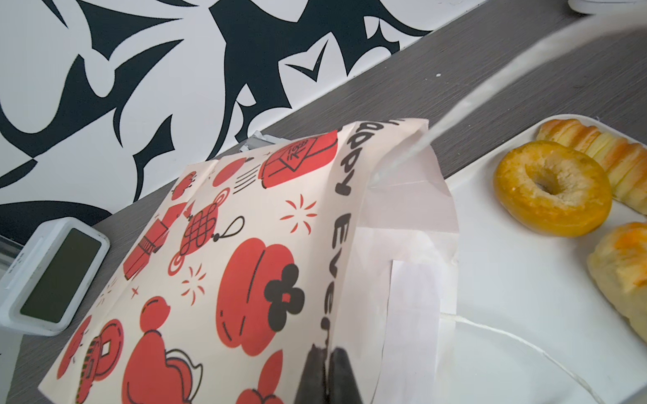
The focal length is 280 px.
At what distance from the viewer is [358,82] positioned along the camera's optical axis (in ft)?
1.64

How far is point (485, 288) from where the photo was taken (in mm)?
255

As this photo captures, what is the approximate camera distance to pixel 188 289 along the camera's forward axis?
17.5cm

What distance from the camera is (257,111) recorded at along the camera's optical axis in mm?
511

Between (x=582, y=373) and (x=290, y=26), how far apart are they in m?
0.52

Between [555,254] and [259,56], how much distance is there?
46.5 centimetres

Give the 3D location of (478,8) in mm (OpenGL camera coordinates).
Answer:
(289, 337, -524)

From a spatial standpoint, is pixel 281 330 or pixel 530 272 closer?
pixel 281 330

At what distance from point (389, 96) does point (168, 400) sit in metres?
0.44

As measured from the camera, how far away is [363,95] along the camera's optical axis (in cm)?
47.2

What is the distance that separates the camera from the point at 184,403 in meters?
0.14

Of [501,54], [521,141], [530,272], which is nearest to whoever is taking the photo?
[530,272]

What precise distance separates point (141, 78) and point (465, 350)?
20.30 inches

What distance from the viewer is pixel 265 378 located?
0.12 meters

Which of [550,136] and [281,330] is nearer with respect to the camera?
[281,330]

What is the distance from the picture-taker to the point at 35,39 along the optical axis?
13.53 inches

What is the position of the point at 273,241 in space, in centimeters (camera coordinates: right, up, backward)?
(-2.7, -2.0, -15.2)

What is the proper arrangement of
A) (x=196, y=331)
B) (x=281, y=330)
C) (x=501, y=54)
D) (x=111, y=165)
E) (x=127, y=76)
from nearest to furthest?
(x=281, y=330) < (x=196, y=331) < (x=127, y=76) < (x=501, y=54) < (x=111, y=165)

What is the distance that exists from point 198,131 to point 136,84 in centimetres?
10.6

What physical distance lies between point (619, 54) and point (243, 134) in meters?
0.57

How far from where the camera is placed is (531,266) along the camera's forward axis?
0.26 m

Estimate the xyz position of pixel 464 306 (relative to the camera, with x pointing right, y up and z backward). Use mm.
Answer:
(129, -89, -251)

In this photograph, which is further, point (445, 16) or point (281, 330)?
point (445, 16)
